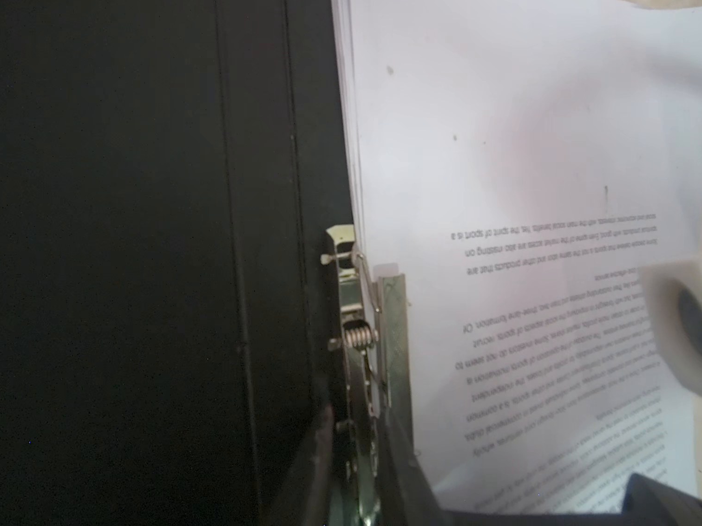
| claw alignment to the metal spring clip near [354, 306] (centimeters; positive means right and down) | [0.1, -3.4] |
| fingers to the metal spring clip near [354, 306] forward along the tool axis (centimeters) | 1.1 |
